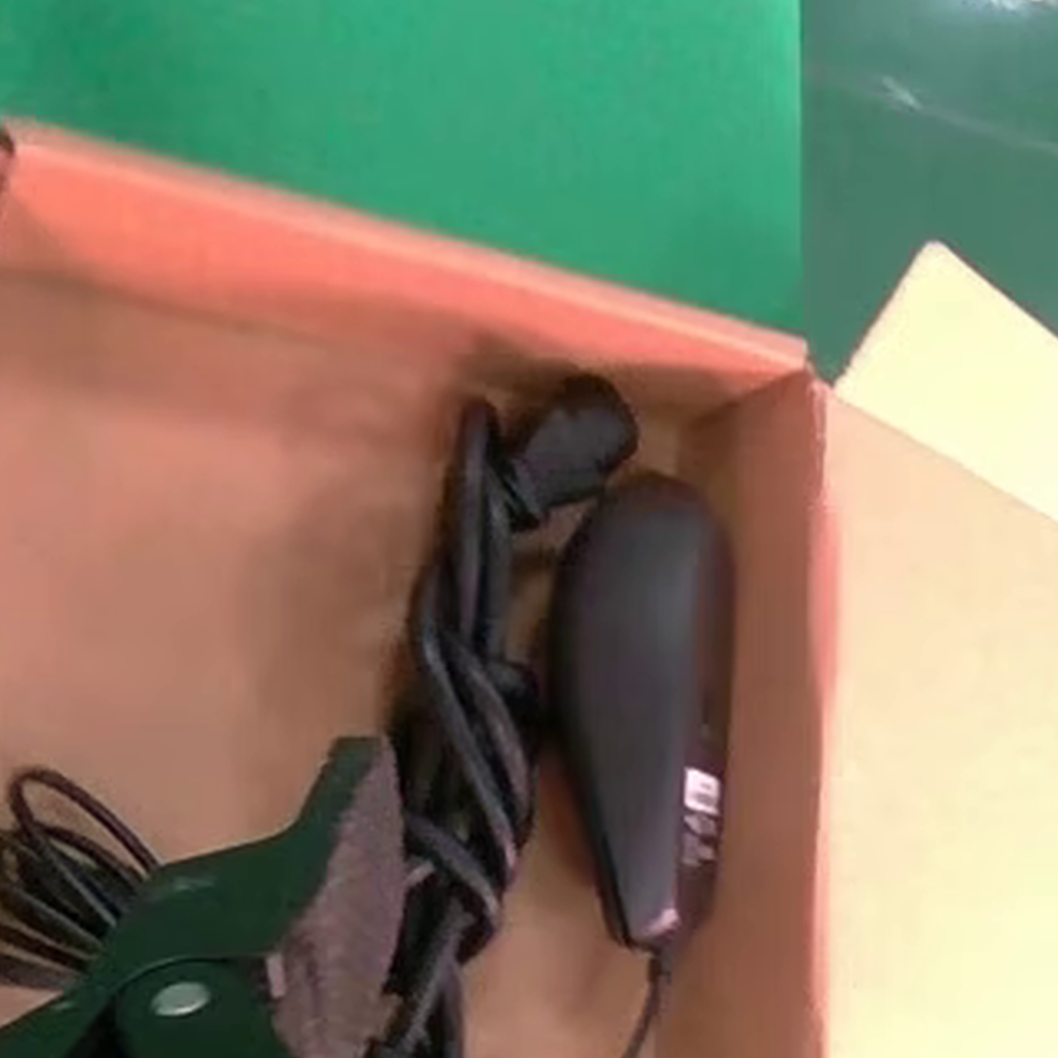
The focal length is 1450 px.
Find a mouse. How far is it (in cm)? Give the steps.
Pixel: (646, 709)
Opposite edges: (625, 943), (647, 477)
Size in pixels = √((647 − 625)² + (943 − 477)²) = 467 px
Physical size ≈ 10.3 cm
Depth = focal length × physical size ÷ size in pixels = 1450 × 10.3 ÷ 467 = 32.0 cm
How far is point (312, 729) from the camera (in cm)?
30.4
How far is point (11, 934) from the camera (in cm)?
26.4
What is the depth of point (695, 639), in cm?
31.8
